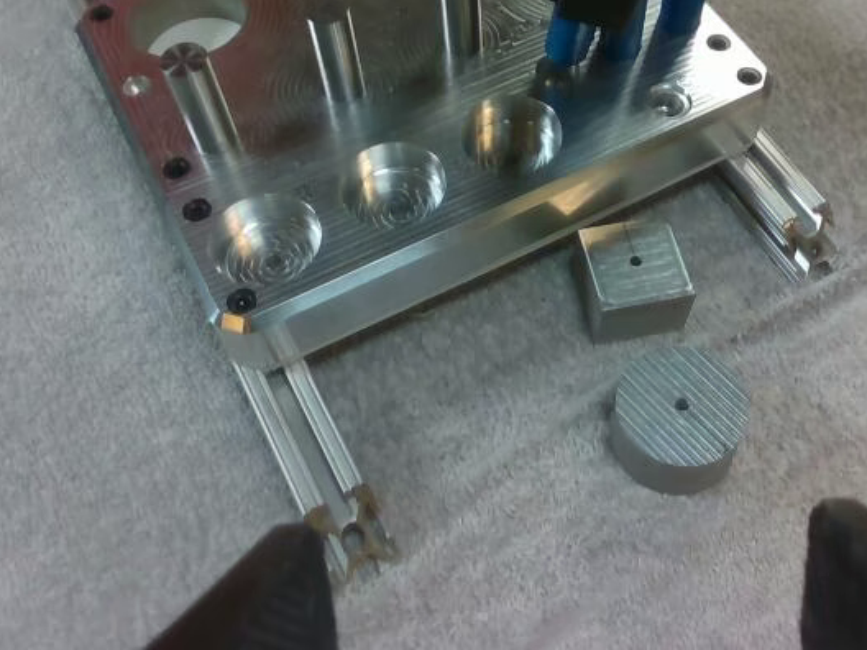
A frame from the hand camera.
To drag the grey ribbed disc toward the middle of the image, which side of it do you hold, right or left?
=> Left.
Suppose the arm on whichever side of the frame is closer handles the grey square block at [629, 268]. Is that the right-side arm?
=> Yes.
